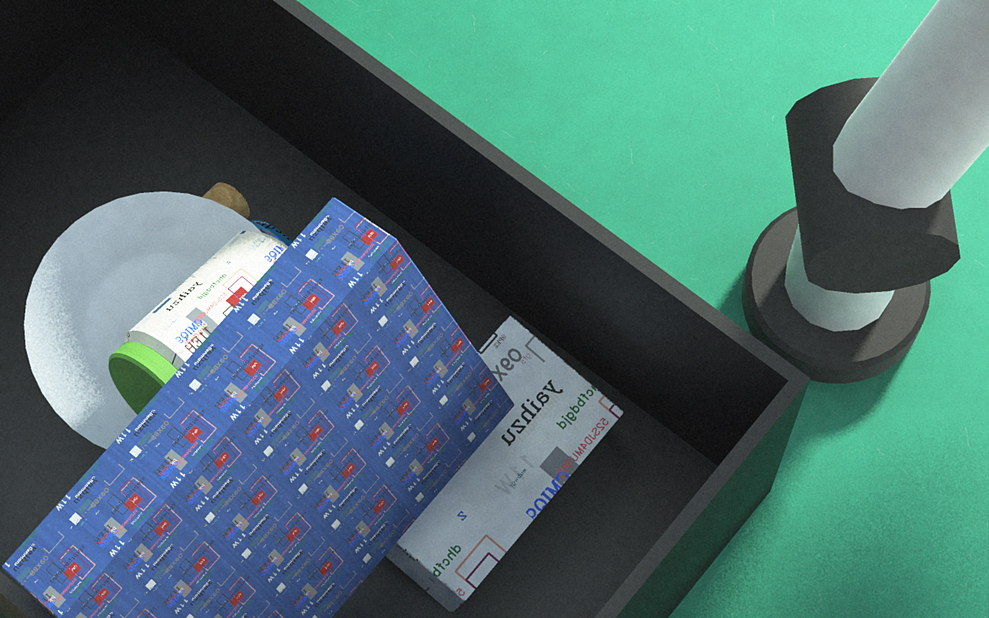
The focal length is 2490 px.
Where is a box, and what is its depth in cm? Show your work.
Pixel: (505, 468)
Edge pixels: (396, 565), (566, 363)
Size in the image = sqrt((566 - 396)**2 + (565 - 363)**2) = 264 px
Real size ~ 17.3 cm
Distance = focal length * real size / size in the image = 2490 * 17.3 / 264 = 163.2 cm
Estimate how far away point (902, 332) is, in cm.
169.1
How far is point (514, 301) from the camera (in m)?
1.711
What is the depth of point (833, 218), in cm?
151.5
